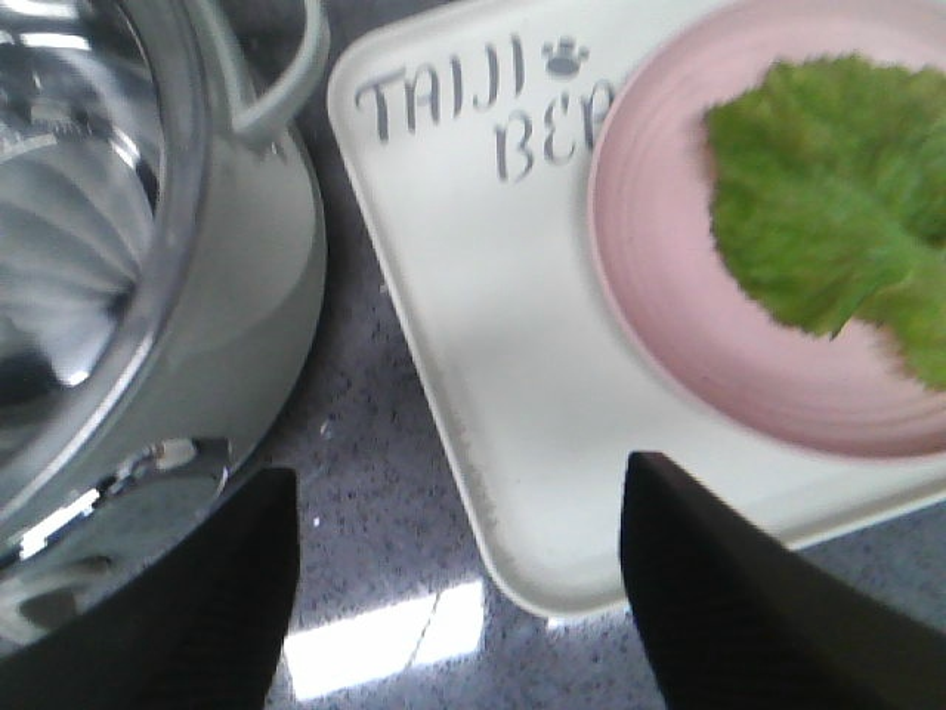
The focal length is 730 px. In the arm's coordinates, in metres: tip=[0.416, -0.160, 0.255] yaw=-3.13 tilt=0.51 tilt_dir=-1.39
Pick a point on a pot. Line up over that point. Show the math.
Pot: pixel (163, 259)
Going straight down, the gripper lands at: (488, 455)
Error right in the image ≈ -0.082 m
Error up in the image ≈ 0.055 m
Image right, in the arm's axes = (cos(yaw), sin(yaw)) = (cos(-3.13), sin(-3.13)) = (-1.000, -0.012)
Image up, in the arm's axes = (-sin(yaw), cos(yaw)) = (0.012, -1.000)
Move = error right * image right + error up * image up = -0.082 * (-1.000, -0.012) + 0.055 * (0.012, -1.000) = (0.083, -0.054) m
New position = tip + move = (0.416, -0.160) + (0.083, -0.054) = (0.499, -0.214) m
Distance to move = sqrt(0.083^2 + (-0.054)^2) = 0.099 m
Lined up before moving (within 0.02 m)? 0.099 >= 0.02, so no
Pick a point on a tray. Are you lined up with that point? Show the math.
Tray: pixel (467, 110)
Going straight down, the gripper lands at: (488, 455)
Error right in the image ≈ -0.011 m
Error up in the image ≈ 0.152 m
Image right, in the arm's axes = (cos(yaw), sin(yaw)) = (cos(-3.13), sin(-3.13)) = (-1.000, -0.012)
Image up, in the arm's axes = (-sin(yaw), cos(yaw)) = (0.012, -1.000)
Move = error right * image right + error up * image up = -0.011 * (-1.000, -0.012) + 0.152 * (0.012, -1.000) = (0.013, -0.152) m
New position = tip + move = (0.416, -0.160) + (0.013, -0.152) = (0.429, -0.312) m
Distance to move = sqrt(0.013^2 + (-0.152)^2) = 0.153 m
Lined up (within 0.02 m)? 0.153 >= 0.02, so no
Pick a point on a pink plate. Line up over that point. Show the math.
Pink plate: pixel (829, 395)
Going straight down, the gripper lands at: (488, 455)
Error right in the image ≈ 0.135 m
Error up in the image ≈ 0.025 m
Image right, in the arm's axes = (cos(yaw), sin(yaw)) = (cos(-3.13), sin(-3.13)) = (-1.000, -0.012)
Image up, in the arm's axes = (-sin(yaw), cos(yaw)) = (0.012, -1.000)
Move = error right * image right + error up * image up = 0.135 * (-1.000, -0.012) + 0.025 * (0.012, -1.000) = (-0.135, -0.027) m
New position = tip + move = (0.416, -0.160) + (-0.135, -0.027) = (0.281, -0.187) m
Distance to move = sqrt((-0.135)^2 + (-0.027)^2) = 0.138 m
Lined up before moving (within 0.02 m)? 0.138 >= 0.02, so no
